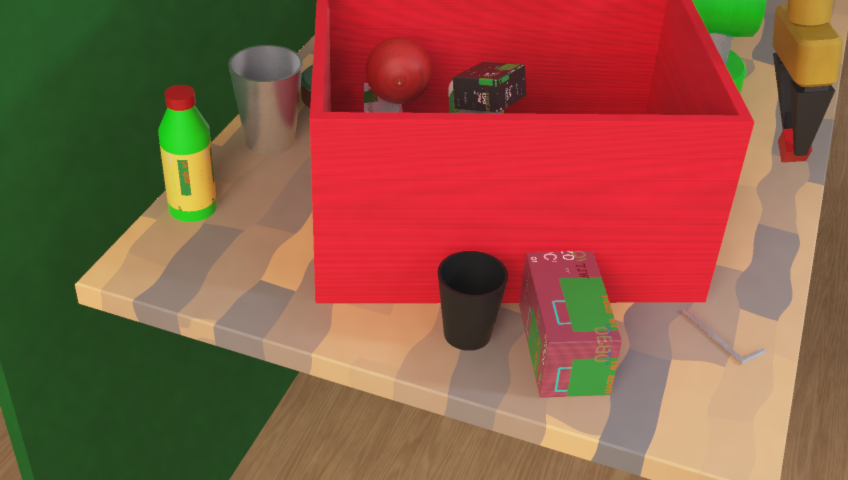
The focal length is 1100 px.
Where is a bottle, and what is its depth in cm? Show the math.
Position in the image: (187, 157)
Edge pixels: (178, 85), (195, 221)
Span in pixels = √((195 - 178)² + (221 - 85)²) = 137 px
Actual span ≈ 15.3 cm
Distance from the camera = focal length × actual span / span in pixels = 1100 × 15.3 / 137 = 122.8 cm
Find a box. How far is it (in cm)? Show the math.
Position in the image: (489, 86)
Edge pixels: (453, 87), (525, 87)
Span in pixels = 525 - 453 = 72 px
Actual span ≈ 7.6 cm
Distance from the camera = focal length × actual span / span in pixels = 1100 × 7.6 / 72 = 116.1 cm
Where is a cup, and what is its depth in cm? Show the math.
Position in the image: (267, 99)
Edge pixels: (266, 45), (266, 154)
Span in pixels = 154 - 45 = 109 px
Actual span ≈ 12.8 cm
Distance from the camera = focal length × actual span / span in pixels = 1100 × 12.8 / 109 = 129.2 cm
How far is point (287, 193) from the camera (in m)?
1.247
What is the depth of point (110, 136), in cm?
132.8
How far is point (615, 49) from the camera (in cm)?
126.8
